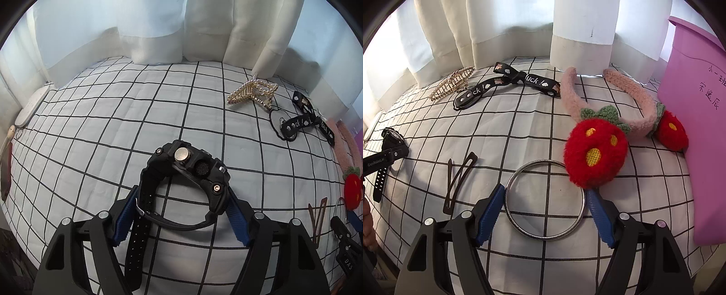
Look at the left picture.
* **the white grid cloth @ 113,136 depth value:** 149 mm
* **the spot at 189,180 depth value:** 127 mm
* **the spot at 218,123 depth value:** 158 mm
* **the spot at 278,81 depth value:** 218 mm
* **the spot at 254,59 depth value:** 200 mm
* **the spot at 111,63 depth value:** 244 mm
